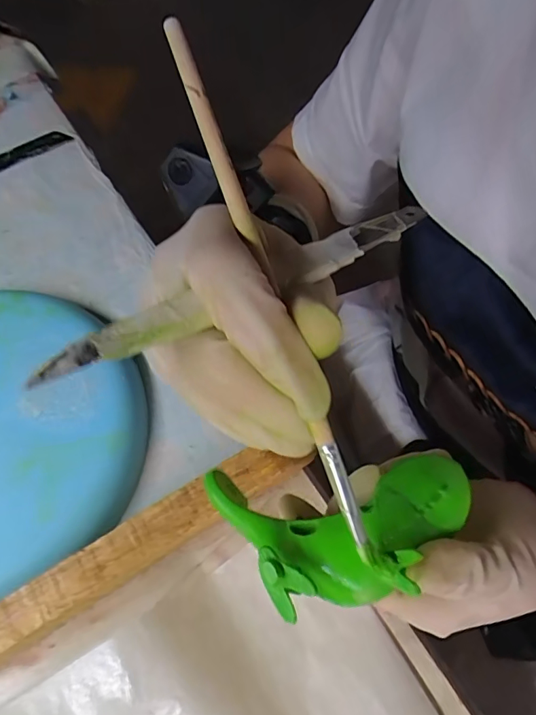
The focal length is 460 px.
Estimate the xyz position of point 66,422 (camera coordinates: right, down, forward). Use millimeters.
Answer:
(-112, 36, 255)

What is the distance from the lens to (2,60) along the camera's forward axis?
1.288 ft

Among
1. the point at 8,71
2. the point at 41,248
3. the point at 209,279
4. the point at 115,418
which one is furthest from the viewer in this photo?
the point at 8,71

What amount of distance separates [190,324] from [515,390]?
0.180m

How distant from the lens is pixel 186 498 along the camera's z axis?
0.711 ft

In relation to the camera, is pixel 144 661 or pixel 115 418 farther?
pixel 115 418

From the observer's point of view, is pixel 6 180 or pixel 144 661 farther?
pixel 6 180

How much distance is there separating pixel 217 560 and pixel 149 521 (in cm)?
5.0

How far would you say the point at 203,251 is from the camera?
120 millimetres

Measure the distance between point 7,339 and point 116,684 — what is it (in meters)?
0.193

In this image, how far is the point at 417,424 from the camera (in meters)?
0.397

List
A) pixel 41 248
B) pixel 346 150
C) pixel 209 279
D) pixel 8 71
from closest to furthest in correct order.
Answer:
pixel 209 279 < pixel 346 150 < pixel 41 248 < pixel 8 71

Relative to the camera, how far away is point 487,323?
24.1 centimetres

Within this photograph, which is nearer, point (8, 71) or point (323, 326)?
point (323, 326)

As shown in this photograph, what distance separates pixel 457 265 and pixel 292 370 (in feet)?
0.521

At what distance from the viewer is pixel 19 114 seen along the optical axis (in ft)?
1.214

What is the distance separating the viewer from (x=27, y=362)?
0.267 m

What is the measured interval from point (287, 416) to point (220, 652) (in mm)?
143

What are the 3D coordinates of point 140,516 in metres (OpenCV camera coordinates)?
(-0.059, 0.073, 0.214)

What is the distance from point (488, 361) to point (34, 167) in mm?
346

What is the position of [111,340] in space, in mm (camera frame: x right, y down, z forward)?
(-41, -4, 121)

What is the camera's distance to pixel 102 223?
1.094 ft

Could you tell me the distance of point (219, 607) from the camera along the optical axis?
22.6 cm
